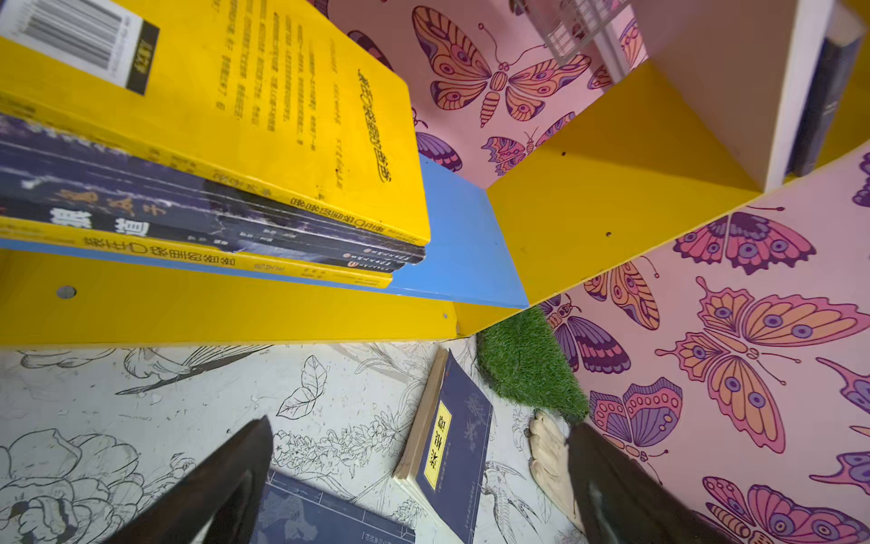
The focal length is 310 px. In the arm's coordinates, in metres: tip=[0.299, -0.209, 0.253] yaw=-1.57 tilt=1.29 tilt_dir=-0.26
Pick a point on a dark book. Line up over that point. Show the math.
Dark book: pixel (300, 514)
Spot straight below the gripper: (207, 506)
Error right in the picture ≈ 0.071 m
Error up in the picture ≈ -0.001 m
Picture right, in the arm's axes = (cos(yaw), sin(yaw)) = (cos(-1.57), sin(-1.57)) = (0.001, -1.000)
Picture up, in the arm's axes = (-sin(yaw), cos(yaw)) = (1.000, 0.001)
Move = error right × picture right + error up × picture up = 0.071 × (0.001, -1.000) + (-0.001) × (1.000, 0.001) = (-0.001, -0.071) m
Target = tip + move = (0.299, -0.209) + (-0.001, -0.071) = (0.298, -0.280) m
Distance to move = √((-0.001)² + (-0.071)²) = 0.071 m
Lined up before the move (within 0.02 m)? 0.071 ≥ 0.02, so no
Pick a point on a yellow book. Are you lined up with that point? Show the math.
Yellow book: pixel (234, 91)
Spot straight below the gripper: (207, 506)
Error right in the picture ≈ -0.097 m (measured in the arm's xy plane; from this camera angle, the point appears right of the landing spot)
Error up in the picture ≈ 0.122 m
Picture right, in the arm's axes = (cos(yaw), sin(yaw)) = (cos(-1.57), sin(-1.57)) = (0.001, -1.000)
Picture up, in the arm's axes = (-sin(yaw), cos(yaw)) = (1.000, 0.001)
Move = error right × picture right + error up × picture up = -0.097 × (0.001, -1.000) + 0.122 × (1.000, 0.001) = (0.122, 0.097) m
Target = tip + move = (0.299, -0.209) + (0.122, 0.097) = (0.421, -0.112) m
Distance to move = √(0.122² + 0.097²) = 0.156 m
Lined up (within 0.02 m)? 0.156 ≥ 0.02, so no
